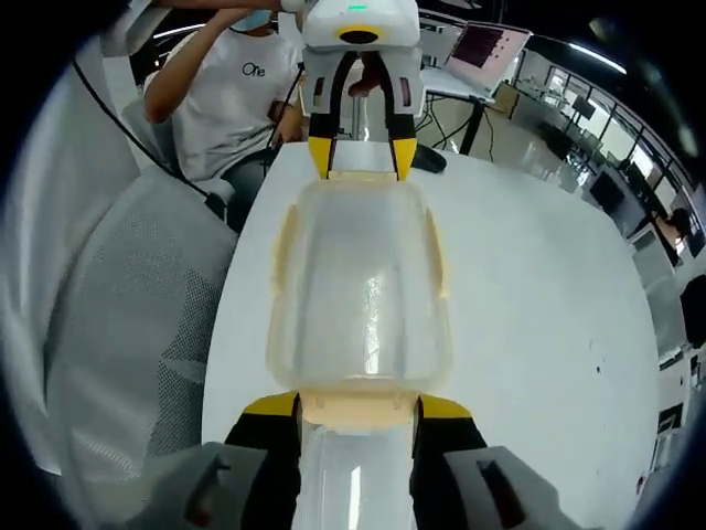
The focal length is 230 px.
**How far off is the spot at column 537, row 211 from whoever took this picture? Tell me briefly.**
37 cm or so.

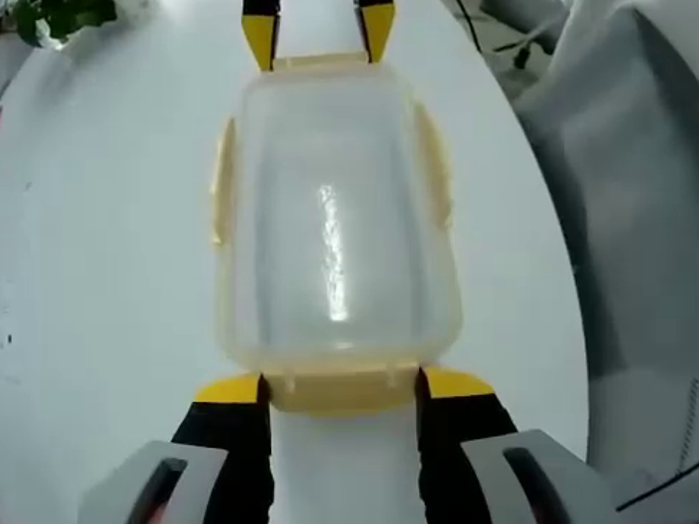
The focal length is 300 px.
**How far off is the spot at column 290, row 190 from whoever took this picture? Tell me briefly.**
21 cm or so.

